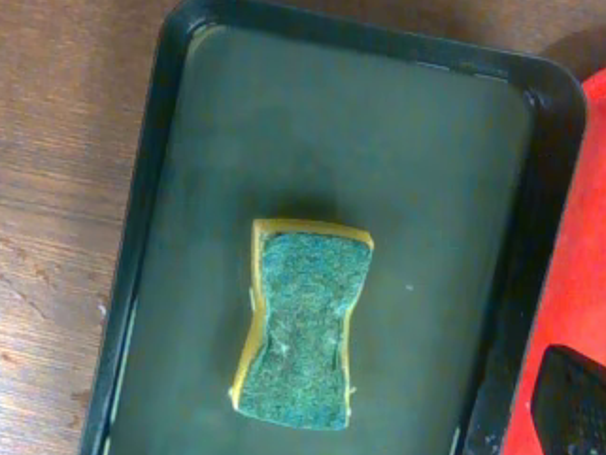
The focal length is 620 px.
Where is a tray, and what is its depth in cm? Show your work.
Pixel: (397, 134)
Opposite edges: (123, 244), (529, 322)
Size in pixels = sqrt((529 - 123)**2 + (322 - 244)**2) = 413 px
True size ~ 19.2 cm
Distance from the camera = focal length * true size / size in pixels = 620 * 19.2 / 413 = 28.8 cm
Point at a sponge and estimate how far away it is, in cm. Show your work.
Pixel: (293, 389)
Opposite edges: (286, 426), (314, 224)
Size in pixels = sqrt((314 - 286)**2 + (426 - 224)**2) = 204 px
True size ~ 9.7 cm
Distance from the camera = focal length * true size / size in pixels = 620 * 9.7 / 204 = 29.5 cm
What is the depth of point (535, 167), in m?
0.292
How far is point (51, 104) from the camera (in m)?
0.315
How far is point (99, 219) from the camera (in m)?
0.317
